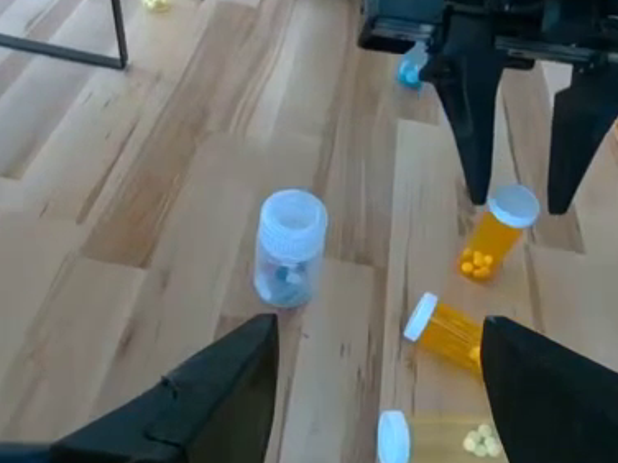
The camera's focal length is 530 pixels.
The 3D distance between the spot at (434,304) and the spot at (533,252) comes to 106 millimetres.
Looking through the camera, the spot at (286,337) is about 277 millimetres away.
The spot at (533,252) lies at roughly 334 millimetres from the camera.
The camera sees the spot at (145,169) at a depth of 338 millimetres.
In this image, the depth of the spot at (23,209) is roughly 309 millimetres.
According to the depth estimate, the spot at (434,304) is 269 millimetres from the camera.
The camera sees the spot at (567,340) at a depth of 295 millimetres.
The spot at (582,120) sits 266 millimetres from the camera.
